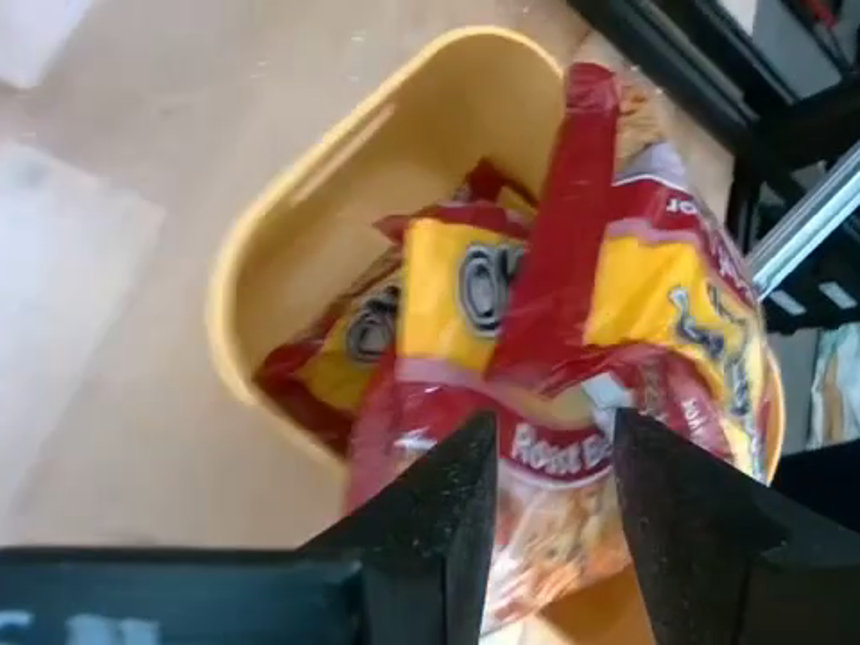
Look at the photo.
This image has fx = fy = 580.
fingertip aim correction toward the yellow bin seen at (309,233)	0.081 metres left, 0.015 metres up
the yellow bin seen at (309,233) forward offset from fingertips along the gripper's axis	0.115 metres
